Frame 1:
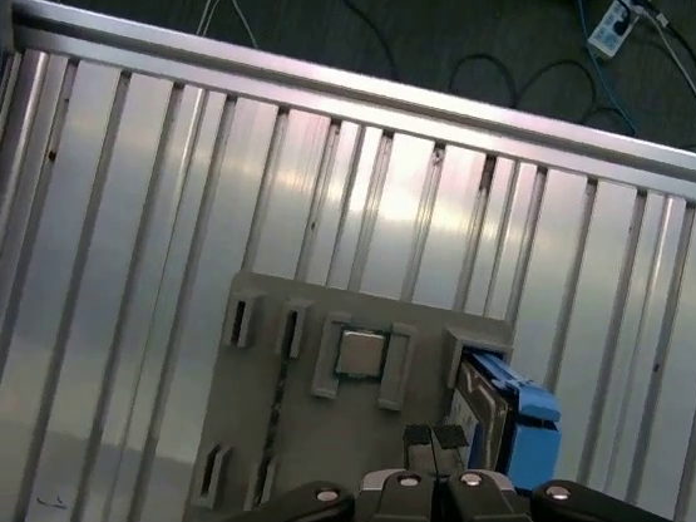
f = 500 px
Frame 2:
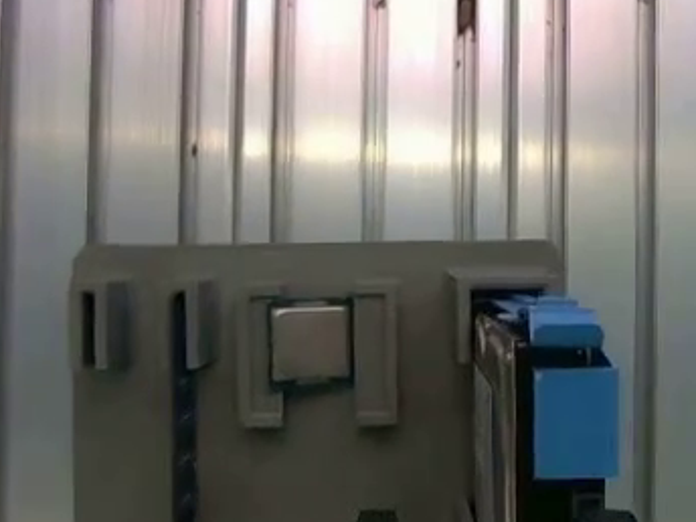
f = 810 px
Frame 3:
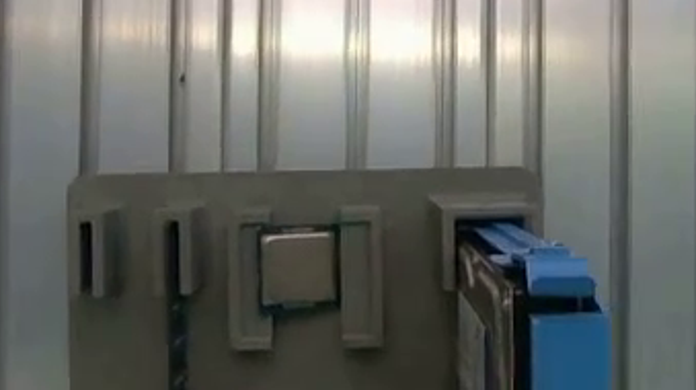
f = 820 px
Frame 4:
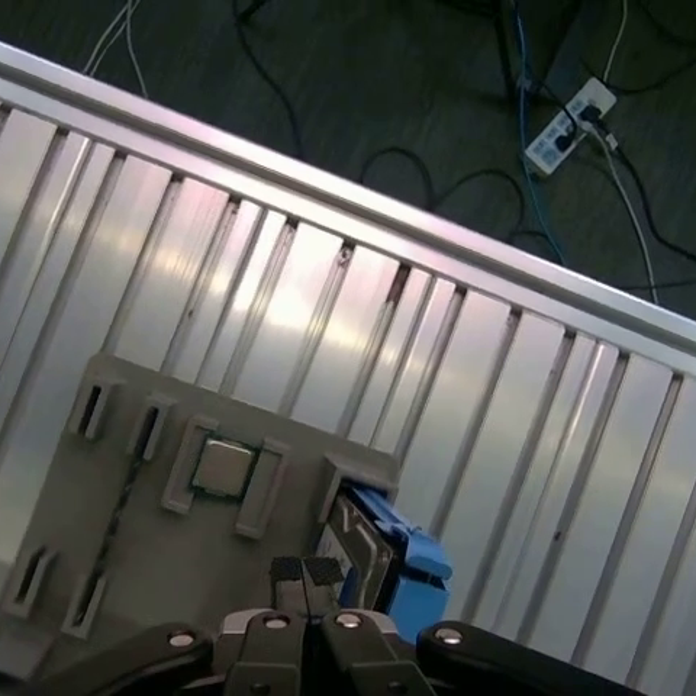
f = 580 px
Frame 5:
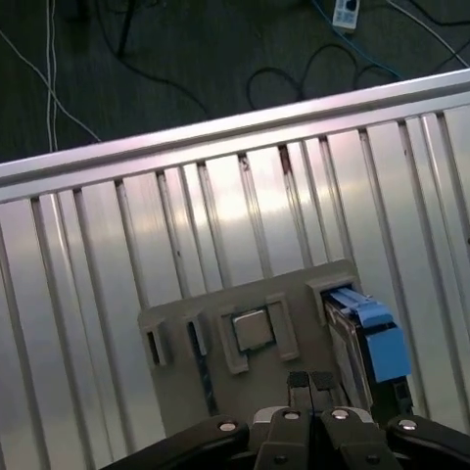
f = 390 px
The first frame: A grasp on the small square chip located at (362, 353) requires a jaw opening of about 3.1 centimetres.
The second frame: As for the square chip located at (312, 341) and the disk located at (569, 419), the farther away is the square chip.
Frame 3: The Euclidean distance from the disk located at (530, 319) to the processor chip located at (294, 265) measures 16.0 centimetres.
